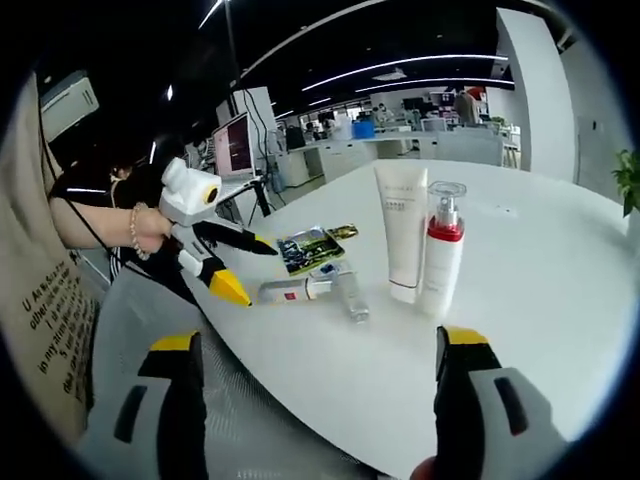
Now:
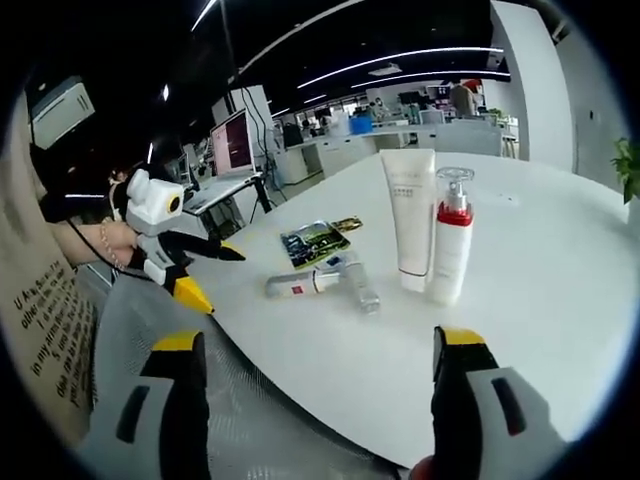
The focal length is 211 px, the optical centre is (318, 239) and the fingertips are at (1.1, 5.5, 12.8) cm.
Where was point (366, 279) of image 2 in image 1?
[357, 289]
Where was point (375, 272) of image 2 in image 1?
[367, 282]
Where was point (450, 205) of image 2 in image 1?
[440, 220]
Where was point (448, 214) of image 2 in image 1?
[438, 229]
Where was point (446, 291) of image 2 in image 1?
[435, 304]
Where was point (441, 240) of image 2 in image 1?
[431, 254]
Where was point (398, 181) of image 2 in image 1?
[390, 194]
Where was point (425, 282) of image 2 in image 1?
[415, 294]
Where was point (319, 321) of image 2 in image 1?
[311, 328]
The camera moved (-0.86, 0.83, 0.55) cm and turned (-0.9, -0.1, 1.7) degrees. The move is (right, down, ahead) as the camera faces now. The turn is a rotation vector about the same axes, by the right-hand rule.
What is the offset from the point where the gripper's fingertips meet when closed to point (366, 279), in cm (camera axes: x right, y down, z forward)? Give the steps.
Same point in image 1: (357, 289)
Lens distortion: small
Without the rotation = (357, 289) rotated by (0.9, 0.1, -1.7) degrees = (359, 284)
Shift in x = 359 - 366 = -7 px, too small to triangulate
Estimated depth ≈ 27.8 cm
Right of the camera ≈ 6.5 cm
Down from the camera ≈ 5.5 cm
From the fingertips = (right, down, depth) - fingertips = (6.5, 5.5, 27.8) - (1.1, 5.5, 12.8) = (5.4, 0.0, 15.0) cm
Between the fingers? no
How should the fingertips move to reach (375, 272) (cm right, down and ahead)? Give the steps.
Same point in image 1: (367, 282)
Lens distortion: small
Without the rotation = (367, 282) rotated by (0.9, 0.1, -1.7) degrees = (368, 277)
Shift in x = 368 - 375 = -7 px, too small to triangulate
Estimated depth ≈ 32.1 cm
Right of the camera ≈ 9.0 cm
Down from the camera ≈ 5.3 cm
From the fingertips = (right, down, depth) - fingertips = (9.0, 5.3, 32.1) - (1.1, 5.5, 12.8) = (7.9, -0.2, 19.3) cm
Between the fingers? no
